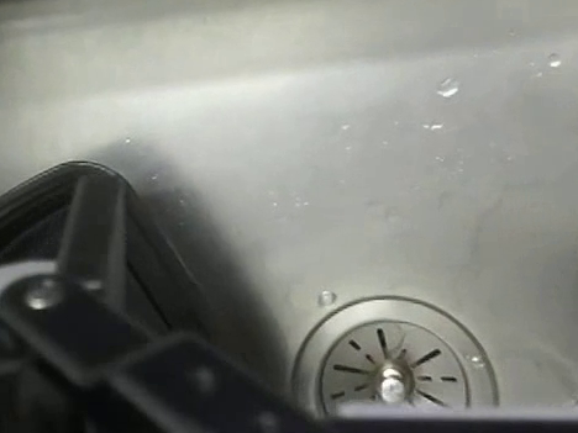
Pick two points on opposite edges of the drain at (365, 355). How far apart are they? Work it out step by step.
True span ≈ 10.4 cm
Endpoints: (298, 358), (482, 350)
Span in pixels = √((482 - 298)² + (358 - 350)²) = 184 px
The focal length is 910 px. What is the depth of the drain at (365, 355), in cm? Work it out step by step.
Distance from the camera = focal length × true span / span in pixels = 910 × 10.4 / 184 = 51.4 cm
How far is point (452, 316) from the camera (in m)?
0.508
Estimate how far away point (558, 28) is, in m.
0.477
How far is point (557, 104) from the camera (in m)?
0.482
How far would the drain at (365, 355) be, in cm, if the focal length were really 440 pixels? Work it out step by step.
Distance from the camera = focal length × true span / span in pixels = 440 × 10.4 / 184 = 24.9 cm
